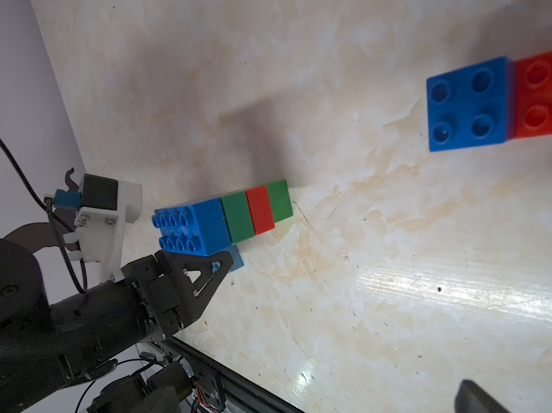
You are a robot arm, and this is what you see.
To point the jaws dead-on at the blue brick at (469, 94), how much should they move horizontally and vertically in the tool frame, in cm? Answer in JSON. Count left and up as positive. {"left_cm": -6.4, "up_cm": 8.5}
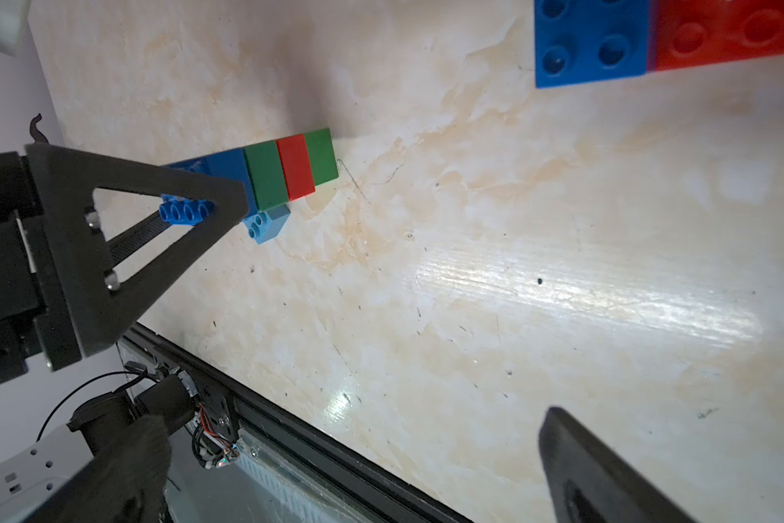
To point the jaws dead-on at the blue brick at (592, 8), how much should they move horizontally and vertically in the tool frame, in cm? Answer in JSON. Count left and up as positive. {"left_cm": -7.4, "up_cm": 8.9}
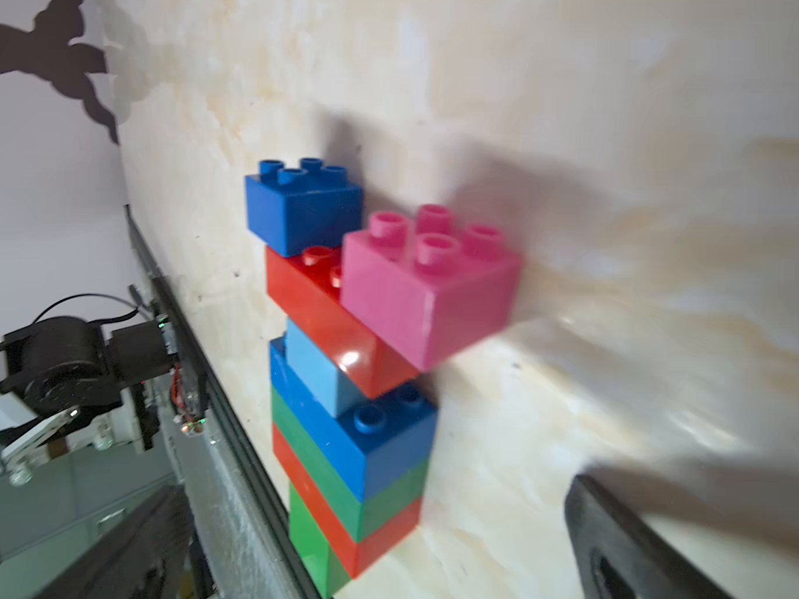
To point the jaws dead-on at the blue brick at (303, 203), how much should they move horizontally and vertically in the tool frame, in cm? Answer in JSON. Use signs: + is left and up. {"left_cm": 2.4, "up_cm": 5.4}
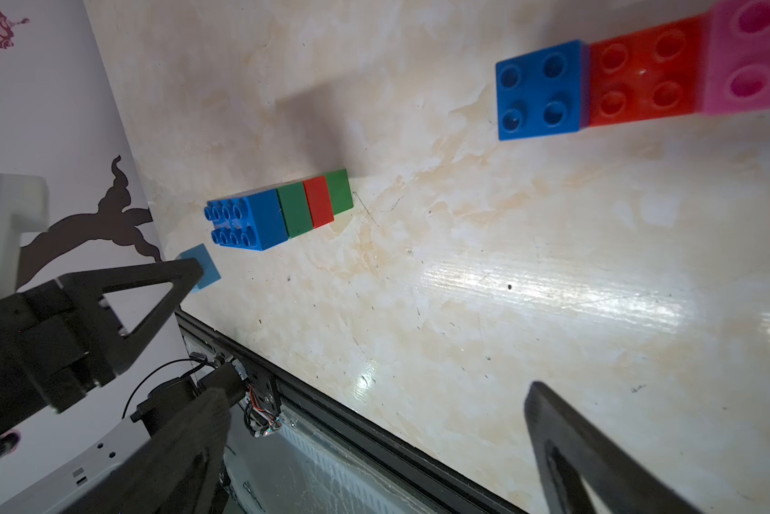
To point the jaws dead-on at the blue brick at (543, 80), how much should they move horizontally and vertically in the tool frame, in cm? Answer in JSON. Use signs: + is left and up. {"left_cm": -6.6, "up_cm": 8.3}
